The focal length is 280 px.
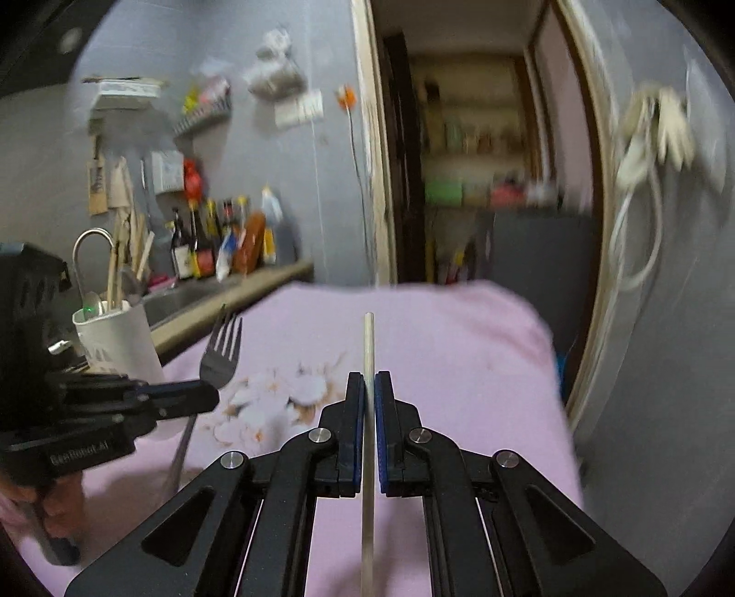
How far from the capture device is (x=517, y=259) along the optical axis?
100.2cm

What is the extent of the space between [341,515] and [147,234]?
3.280ft

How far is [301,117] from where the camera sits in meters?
0.72

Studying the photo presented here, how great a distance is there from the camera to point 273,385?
0.953 ft

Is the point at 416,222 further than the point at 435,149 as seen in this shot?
No

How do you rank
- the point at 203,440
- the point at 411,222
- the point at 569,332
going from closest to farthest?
1. the point at 203,440
2. the point at 569,332
3. the point at 411,222

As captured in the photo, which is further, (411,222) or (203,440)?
(411,222)

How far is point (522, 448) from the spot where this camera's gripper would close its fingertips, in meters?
0.15

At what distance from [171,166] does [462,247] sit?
185.9 centimetres

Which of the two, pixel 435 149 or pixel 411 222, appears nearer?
pixel 411 222

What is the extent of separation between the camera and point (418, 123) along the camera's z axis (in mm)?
1434

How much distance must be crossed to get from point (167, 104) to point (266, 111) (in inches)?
18.87

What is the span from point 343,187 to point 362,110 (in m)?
0.25

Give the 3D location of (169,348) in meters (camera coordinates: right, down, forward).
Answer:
(-0.351, 0.075, 0.416)

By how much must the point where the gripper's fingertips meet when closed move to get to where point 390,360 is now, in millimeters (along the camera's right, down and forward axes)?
(29, 25, 194)

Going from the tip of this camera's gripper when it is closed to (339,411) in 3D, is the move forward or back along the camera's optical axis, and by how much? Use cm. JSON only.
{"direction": "back", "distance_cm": 3.3}

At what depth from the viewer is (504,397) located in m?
0.23

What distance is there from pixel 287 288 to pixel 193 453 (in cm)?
43.3

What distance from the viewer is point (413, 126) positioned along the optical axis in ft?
4.62

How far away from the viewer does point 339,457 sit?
7.3 centimetres

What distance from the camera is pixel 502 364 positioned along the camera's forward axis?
0.28 m

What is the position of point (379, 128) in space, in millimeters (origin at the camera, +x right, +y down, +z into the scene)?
(43, -513, 699)

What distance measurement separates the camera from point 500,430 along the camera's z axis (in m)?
0.20

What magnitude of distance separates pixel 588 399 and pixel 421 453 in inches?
41.39

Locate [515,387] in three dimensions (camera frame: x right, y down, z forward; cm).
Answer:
(14.8, 7.9, 24.0)

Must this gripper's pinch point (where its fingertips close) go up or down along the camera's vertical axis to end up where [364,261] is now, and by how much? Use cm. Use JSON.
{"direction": "up", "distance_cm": 17.2}

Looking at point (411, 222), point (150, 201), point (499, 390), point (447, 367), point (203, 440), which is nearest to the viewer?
point (203, 440)
